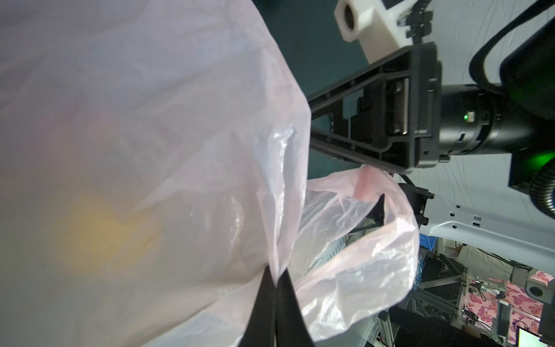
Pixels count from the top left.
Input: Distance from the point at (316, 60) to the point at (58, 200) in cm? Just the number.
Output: 37.9
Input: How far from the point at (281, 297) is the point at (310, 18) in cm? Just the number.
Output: 38.9
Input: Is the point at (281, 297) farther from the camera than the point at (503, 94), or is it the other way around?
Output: point at (503, 94)
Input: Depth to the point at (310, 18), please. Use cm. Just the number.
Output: 33.2
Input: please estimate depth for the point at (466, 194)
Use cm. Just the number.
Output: 58.2
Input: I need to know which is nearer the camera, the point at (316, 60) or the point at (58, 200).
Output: point at (58, 200)
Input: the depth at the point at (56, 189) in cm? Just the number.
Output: 16.3
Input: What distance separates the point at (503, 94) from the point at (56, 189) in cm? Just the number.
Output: 36.9
